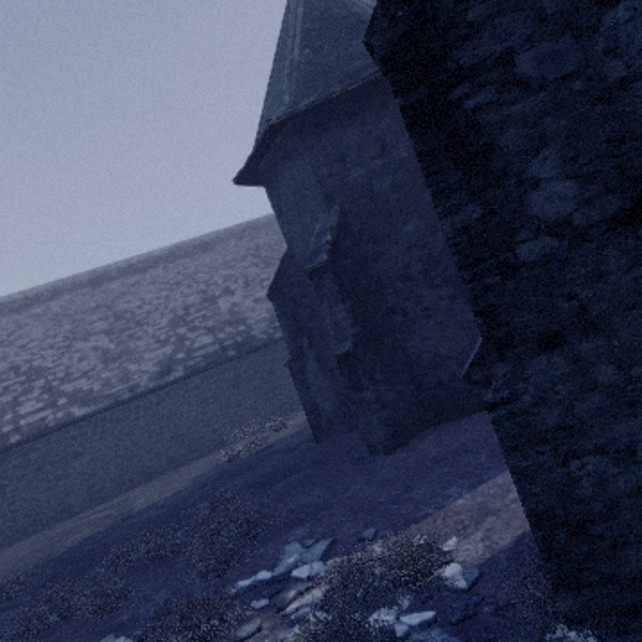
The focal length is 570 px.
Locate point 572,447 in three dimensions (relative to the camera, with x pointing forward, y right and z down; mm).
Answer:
(4503, 1894, 942)

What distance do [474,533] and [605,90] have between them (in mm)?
5070

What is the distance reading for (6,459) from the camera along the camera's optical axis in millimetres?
18853

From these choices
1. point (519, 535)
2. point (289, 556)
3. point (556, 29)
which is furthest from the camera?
point (289, 556)

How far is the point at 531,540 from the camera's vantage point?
6.38 meters

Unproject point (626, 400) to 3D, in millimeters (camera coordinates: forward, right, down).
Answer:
(4380, 2240, 573)

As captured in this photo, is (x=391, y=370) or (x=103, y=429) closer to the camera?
(x=391, y=370)

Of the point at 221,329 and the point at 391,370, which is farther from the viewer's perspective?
the point at 221,329

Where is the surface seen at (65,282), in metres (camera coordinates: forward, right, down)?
(26.09, -11.93, -1.84)

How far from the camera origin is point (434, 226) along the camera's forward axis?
468 inches

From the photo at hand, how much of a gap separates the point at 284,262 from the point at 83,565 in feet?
27.2

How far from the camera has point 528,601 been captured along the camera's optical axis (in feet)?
16.8

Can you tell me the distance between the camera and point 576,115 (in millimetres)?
4220

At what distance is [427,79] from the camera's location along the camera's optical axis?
175 inches

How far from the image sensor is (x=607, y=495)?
448cm

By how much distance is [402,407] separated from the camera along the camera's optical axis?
12105 millimetres

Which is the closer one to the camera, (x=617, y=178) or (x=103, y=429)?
(x=617, y=178)

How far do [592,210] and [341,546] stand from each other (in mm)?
5752

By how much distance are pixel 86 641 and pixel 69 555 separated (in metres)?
6.07

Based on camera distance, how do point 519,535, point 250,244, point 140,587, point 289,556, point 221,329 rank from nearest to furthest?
1. point 519,535
2. point 289,556
3. point 140,587
4. point 221,329
5. point 250,244

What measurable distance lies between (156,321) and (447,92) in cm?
2093

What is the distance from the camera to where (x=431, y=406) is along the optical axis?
12385 millimetres

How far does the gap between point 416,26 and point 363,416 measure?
339 inches
